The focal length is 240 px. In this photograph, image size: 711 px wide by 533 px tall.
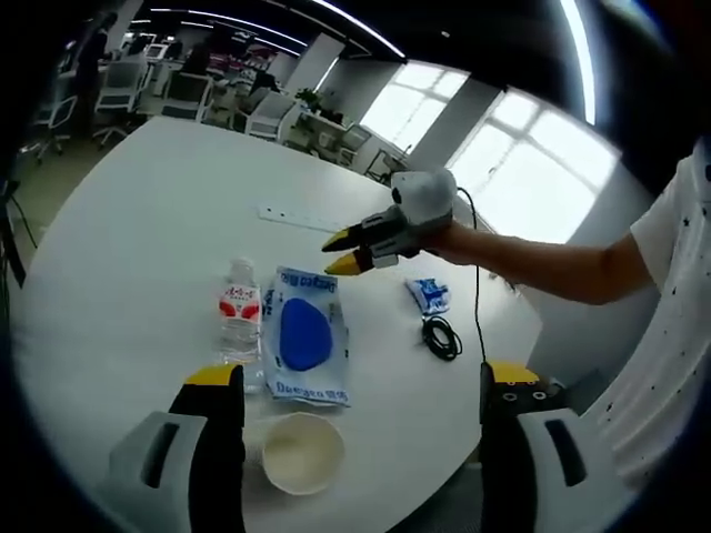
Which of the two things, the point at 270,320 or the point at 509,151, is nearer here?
the point at 270,320

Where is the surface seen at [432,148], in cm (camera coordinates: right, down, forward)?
(97.5, -160.3, 285.3)

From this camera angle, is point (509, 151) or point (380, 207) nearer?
point (380, 207)

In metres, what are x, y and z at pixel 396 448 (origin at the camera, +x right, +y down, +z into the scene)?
(0.045, 0.246, 0.238)

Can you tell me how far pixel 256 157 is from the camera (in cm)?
66.0

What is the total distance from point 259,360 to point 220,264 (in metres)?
0.164

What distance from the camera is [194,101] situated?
1286 mm

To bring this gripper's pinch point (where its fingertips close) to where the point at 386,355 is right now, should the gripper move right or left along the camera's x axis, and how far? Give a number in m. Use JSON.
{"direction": "right", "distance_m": 0.042}

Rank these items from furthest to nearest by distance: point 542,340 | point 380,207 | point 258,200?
1. point 542,340
2. point 380,207
3. point 258,200

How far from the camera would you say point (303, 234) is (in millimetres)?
491

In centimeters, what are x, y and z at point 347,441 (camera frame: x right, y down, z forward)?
(-1.8, 21.1, 21.9)

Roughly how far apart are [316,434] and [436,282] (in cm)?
57.0

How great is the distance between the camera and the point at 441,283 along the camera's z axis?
2.367 ft

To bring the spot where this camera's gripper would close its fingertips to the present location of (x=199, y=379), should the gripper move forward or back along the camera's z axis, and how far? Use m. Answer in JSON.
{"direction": "back", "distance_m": 0.050}

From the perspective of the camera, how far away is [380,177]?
3162 millimetres

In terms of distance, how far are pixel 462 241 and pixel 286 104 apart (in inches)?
97.52

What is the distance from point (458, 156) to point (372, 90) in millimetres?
2784

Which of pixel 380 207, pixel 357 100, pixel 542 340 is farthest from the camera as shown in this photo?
pixel 357 100

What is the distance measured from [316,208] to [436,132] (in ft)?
9.885

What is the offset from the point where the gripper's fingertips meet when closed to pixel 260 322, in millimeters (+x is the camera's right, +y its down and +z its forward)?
(-107, 13, 105)

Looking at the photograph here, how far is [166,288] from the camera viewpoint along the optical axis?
221mm

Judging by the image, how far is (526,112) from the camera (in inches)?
73.87

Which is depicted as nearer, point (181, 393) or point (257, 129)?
point (181, 393)

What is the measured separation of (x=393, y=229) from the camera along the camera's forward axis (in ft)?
1.087

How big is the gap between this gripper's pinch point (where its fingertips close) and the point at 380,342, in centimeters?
27.3

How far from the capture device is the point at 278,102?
6.000ft

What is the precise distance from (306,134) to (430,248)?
5052 millimetres
